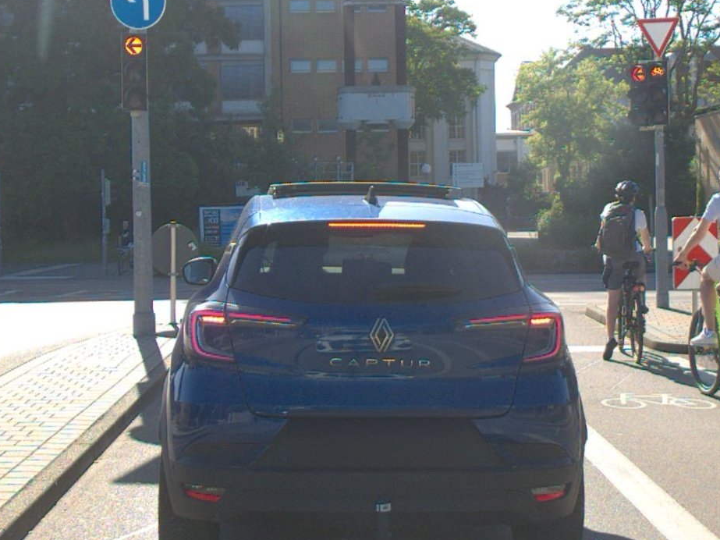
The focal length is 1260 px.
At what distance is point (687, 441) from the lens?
27.2 ft

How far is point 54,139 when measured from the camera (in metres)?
50.7

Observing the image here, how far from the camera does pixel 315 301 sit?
4.89 m

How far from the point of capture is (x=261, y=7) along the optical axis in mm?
78966

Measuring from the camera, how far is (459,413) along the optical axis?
488cm

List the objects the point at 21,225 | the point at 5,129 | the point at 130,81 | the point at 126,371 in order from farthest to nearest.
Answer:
the point at 21,225, the point at 130,81, the point at 5,129, the point at 126,371

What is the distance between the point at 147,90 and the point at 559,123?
100 feet

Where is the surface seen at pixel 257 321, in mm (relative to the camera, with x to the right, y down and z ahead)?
(-400, 192, 4921)

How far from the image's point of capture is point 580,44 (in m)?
69.2

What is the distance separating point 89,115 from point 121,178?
286cm

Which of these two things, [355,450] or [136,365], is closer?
[355,450]

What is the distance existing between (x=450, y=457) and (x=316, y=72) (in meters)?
75.3

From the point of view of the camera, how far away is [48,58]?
5307 centimetres

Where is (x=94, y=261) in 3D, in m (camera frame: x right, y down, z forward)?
(-10.44, -0.32, 49.74)

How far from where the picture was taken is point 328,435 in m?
5.00

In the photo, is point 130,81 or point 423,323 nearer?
point 423,323

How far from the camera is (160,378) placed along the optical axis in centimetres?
1050

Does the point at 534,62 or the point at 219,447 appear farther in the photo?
the point at 534,62

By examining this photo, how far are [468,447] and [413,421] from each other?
0.96 feet

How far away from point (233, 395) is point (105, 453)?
3104mm

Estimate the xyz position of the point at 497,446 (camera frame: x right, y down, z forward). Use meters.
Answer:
(0.53, 0.64, 4.87)

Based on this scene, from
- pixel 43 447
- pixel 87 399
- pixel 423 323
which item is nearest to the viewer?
pixel 423 323

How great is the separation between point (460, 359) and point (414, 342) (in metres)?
0.19
